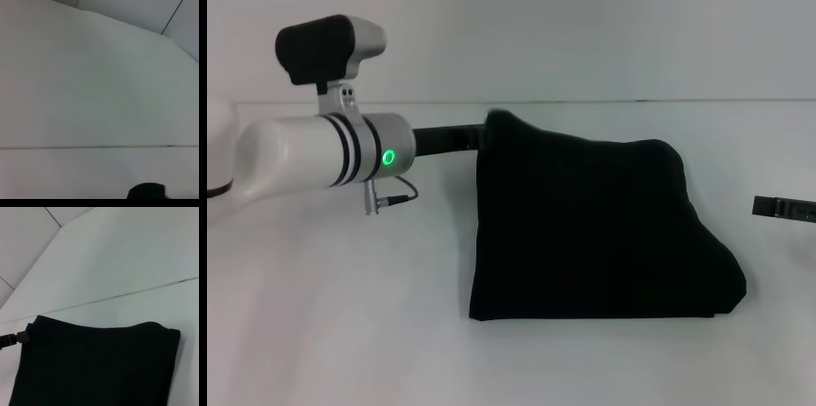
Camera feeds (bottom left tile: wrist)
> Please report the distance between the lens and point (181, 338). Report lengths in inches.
13.1 inches
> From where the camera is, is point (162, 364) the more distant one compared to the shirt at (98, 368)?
No
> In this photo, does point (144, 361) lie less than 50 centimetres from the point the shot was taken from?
Yes
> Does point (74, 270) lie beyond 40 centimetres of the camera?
Yes
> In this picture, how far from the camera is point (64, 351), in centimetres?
46.8 centimetres
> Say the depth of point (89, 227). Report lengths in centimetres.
93.2 centimetres
